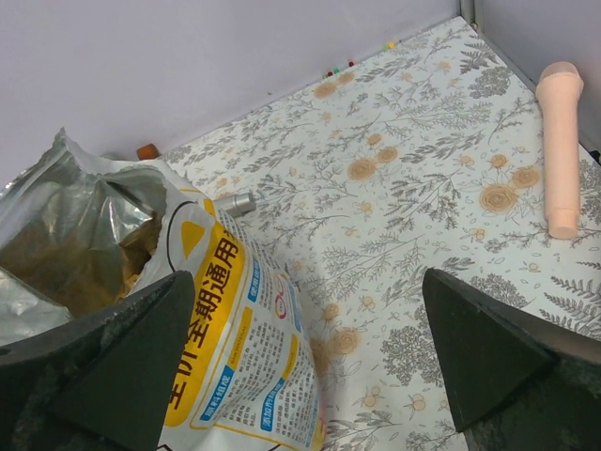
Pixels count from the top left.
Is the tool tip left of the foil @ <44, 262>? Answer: no
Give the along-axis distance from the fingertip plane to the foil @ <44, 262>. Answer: 92 mm
